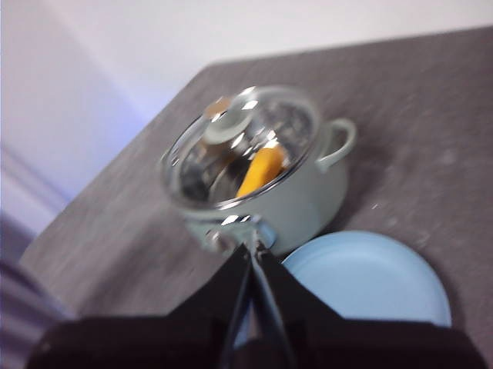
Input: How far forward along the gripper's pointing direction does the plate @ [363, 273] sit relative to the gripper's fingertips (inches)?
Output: The plate @ [363, 273] lies ahead of the gripper tips, along the gripper axis, by 9.0 inches.
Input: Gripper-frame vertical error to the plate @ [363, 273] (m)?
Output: The up/down offset of the plate @ [363, 273] from the tool axis, in gripper coordinates, is 0.176 metres down.
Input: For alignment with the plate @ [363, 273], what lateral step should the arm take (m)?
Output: The off-center distance of the plate @ [363, 273] from the gripper centerline is 0.132 metres right.
